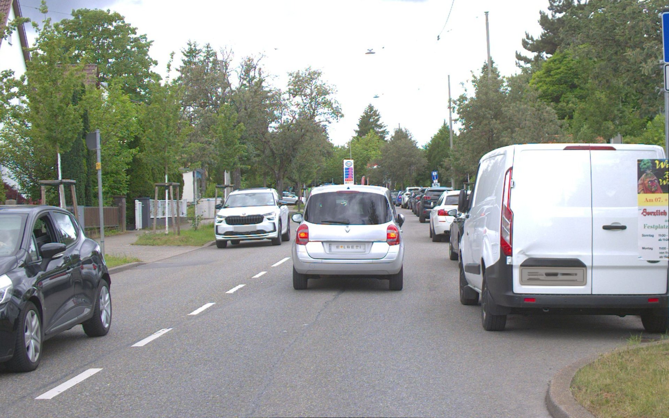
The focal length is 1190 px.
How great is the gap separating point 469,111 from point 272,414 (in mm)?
44557

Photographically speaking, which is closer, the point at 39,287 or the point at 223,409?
the point at 223,409

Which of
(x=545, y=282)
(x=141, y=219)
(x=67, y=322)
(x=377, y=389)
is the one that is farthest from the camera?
(x=141, y=219)

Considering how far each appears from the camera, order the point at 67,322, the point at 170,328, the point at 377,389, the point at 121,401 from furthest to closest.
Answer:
1. the point at 170,328
2. the point at 67,322
3. the point at 377,389
4. the point at 121,401

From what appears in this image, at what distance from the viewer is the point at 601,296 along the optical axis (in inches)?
463

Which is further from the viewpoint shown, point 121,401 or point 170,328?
point 170,328

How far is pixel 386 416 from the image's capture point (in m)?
8.25

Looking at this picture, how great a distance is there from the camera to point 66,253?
10914mm

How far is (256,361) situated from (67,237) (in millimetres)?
2553

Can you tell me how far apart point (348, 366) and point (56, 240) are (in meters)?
3.39

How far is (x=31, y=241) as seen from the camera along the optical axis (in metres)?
11.7

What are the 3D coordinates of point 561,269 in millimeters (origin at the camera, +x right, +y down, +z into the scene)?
(2265, 638, 11776)

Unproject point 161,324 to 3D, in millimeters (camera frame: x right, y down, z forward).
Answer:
(-2000, 1390, 13958)

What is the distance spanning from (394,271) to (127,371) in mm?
7321

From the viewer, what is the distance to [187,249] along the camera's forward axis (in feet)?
114

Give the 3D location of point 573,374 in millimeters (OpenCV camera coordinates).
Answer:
(1892, 1328, 9375)

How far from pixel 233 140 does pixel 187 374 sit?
38877mm

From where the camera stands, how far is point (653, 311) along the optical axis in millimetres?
11823

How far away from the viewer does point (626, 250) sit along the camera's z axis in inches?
463

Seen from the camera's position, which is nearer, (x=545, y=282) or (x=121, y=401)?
(x=121, y=401)

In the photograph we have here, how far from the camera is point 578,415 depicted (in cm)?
767

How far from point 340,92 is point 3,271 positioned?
205ft

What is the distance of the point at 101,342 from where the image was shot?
12.4 meters
